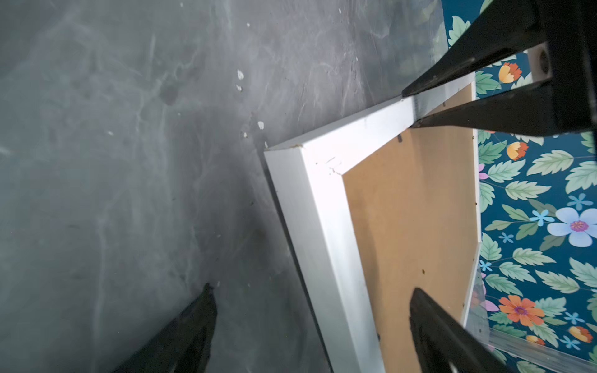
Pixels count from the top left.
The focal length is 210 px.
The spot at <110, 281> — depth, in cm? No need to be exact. 8 cm from the camera.
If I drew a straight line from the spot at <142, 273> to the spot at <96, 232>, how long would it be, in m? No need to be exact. 0.02 m or so.
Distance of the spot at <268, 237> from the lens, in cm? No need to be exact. About 13 cm from the camera.
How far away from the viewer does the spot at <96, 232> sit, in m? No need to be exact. 0.08 m.
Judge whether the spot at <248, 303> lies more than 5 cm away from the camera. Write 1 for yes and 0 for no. 1
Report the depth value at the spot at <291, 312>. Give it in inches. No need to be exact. The depth is 5 in.
